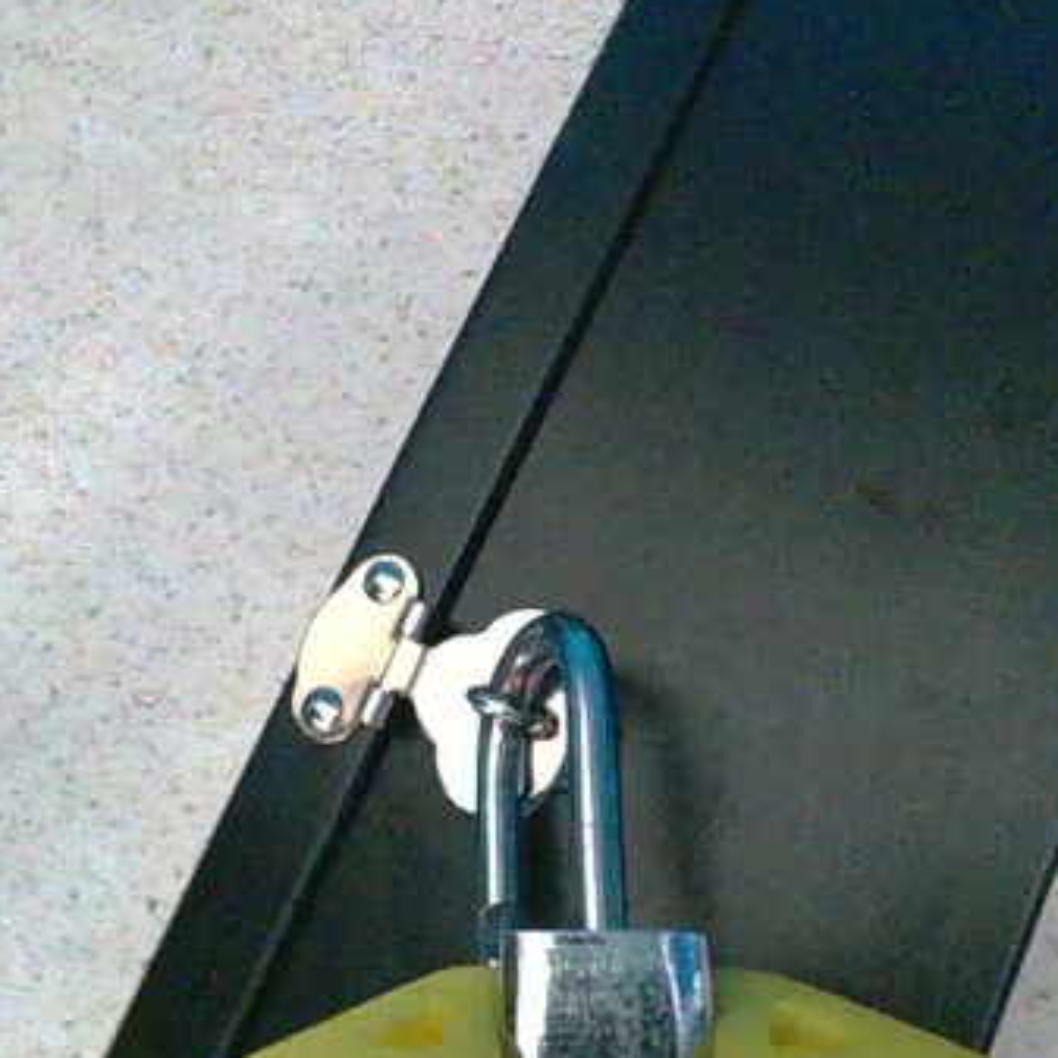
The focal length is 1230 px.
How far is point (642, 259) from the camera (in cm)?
14.8
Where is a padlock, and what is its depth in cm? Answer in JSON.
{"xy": [604, 999], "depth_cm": 8.2}
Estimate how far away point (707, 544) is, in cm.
13.4
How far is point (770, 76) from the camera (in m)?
0.151
